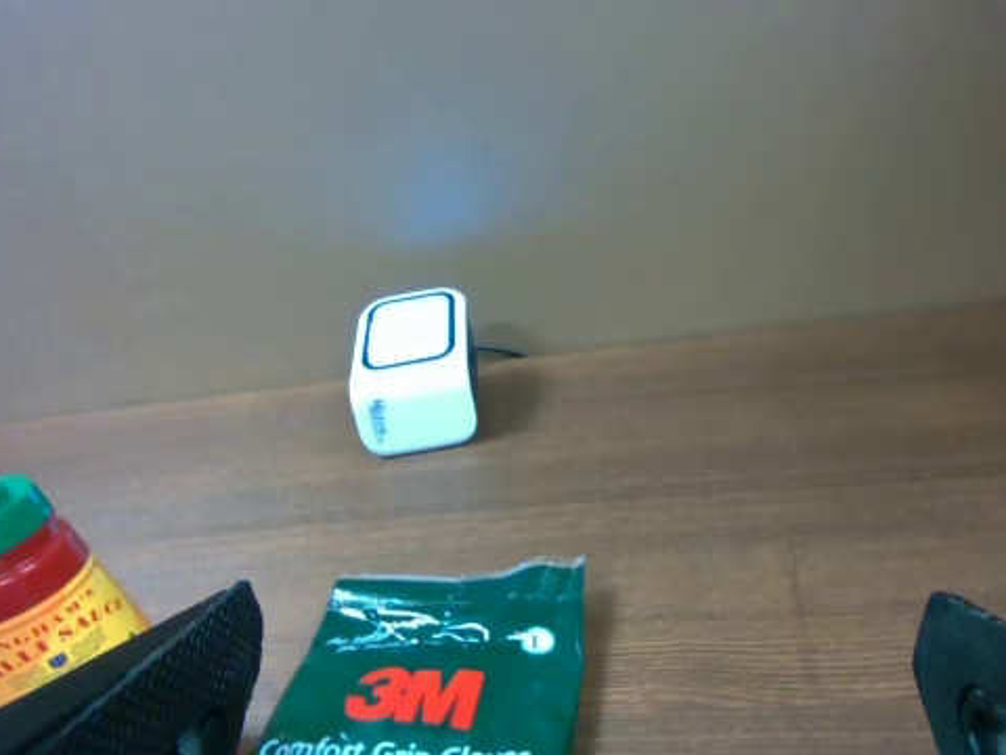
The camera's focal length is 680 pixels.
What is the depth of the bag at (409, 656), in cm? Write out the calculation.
Physical span ≈ 13.2 cm
Edges: (307, 656), (581, 656)
Apparent span = 581 − 307 = 274 px
Distance from the camera = focal length × physical span ÷ apparent span = 680 × 13.2 ÷ 274 = 32.8 cm
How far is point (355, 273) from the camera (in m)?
0.619
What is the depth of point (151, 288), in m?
0.634
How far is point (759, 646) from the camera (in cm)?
31.0
